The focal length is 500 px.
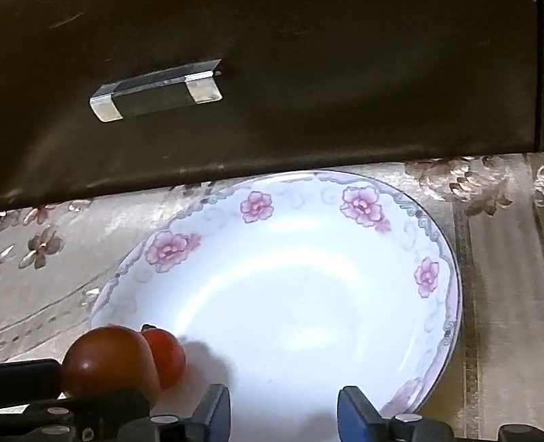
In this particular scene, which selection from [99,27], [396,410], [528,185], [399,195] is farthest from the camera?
[99,27]

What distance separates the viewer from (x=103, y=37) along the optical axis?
0.290 m

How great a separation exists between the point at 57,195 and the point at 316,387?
29.1cm

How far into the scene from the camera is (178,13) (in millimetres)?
271

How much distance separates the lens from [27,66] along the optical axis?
0.314 meters

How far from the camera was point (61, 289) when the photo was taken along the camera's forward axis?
32.1cm

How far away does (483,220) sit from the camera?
25.6 centimetres

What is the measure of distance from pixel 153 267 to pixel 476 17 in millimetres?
222

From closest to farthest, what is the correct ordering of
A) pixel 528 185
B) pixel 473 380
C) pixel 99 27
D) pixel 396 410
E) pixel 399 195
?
1. pixel 396 410
2. pixel 473 380
3. pixel 399 195
4. pixel 528 185
5. pixel 99 27

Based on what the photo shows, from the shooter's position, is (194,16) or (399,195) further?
(194,16)

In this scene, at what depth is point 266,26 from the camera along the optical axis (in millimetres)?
266

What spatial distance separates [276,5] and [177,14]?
5.8cm

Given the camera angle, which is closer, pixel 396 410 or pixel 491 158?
pixel 396 410

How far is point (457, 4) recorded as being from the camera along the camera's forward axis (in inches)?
9.09

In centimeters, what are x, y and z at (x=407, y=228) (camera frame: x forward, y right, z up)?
(23.1, 6.4, -0.3)

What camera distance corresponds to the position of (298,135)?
1.011 ft

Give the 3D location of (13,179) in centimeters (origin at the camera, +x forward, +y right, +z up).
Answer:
(39.4, -22.4, 4.1)

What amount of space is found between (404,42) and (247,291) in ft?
0.520

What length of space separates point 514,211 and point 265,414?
17.1 centimetres

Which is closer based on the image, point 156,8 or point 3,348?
point 156,8

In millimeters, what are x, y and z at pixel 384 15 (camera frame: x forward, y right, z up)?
(247, 59, 110)

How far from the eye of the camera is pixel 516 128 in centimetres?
26.6

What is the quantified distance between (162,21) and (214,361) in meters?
0.194
